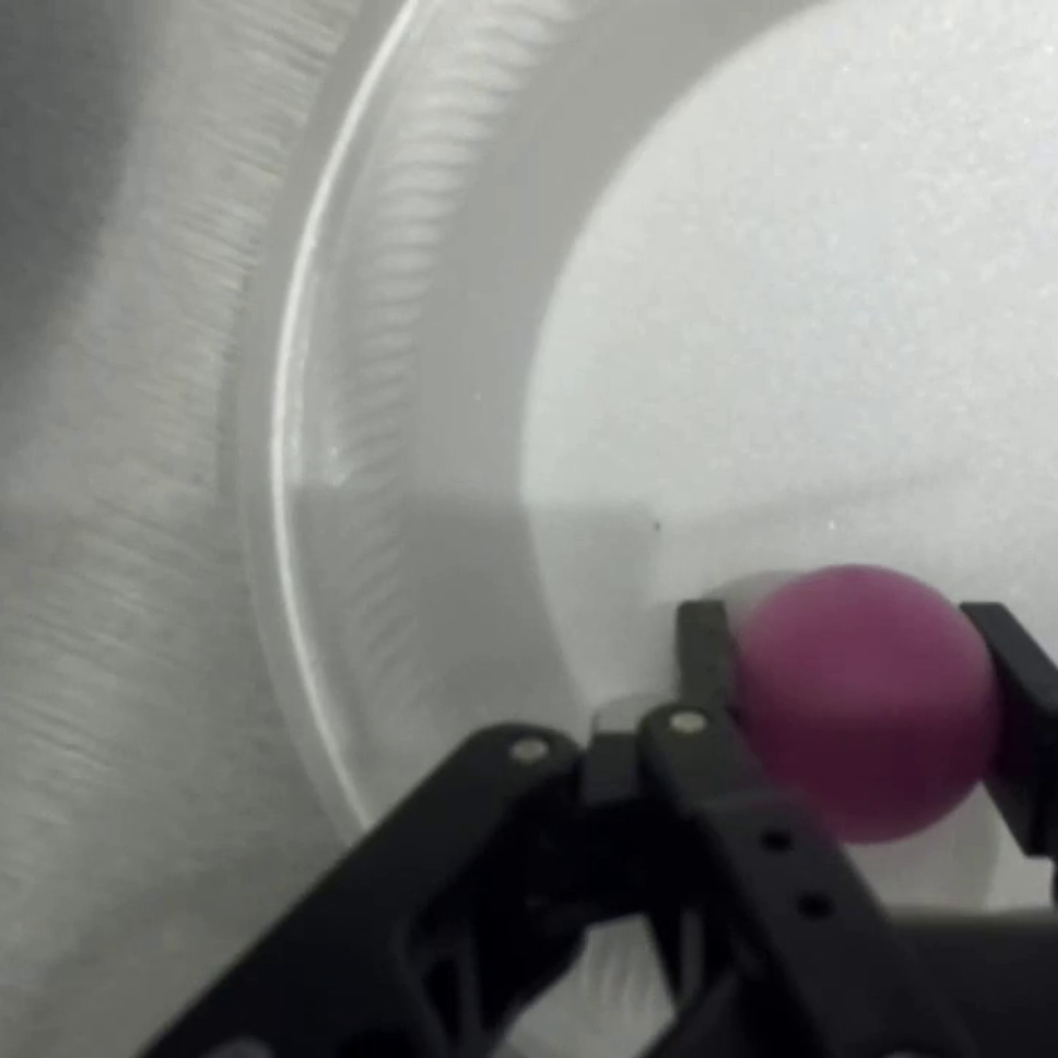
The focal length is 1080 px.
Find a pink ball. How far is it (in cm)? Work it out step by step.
Location: (863, 720)
Opposite edges: (843, 565), (886, 843)
Span in the image = √((886 − 843)² + (843 − 565)²) = 281 px
Physical span ≈ 3.9 cm
Distance from the camera = focal length × physical span ÷ span in the image = 1080 × 3.9 ÷ 281 = 15.0 cm
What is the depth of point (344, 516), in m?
0.157
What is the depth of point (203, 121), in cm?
17.0
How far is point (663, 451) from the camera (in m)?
0.174
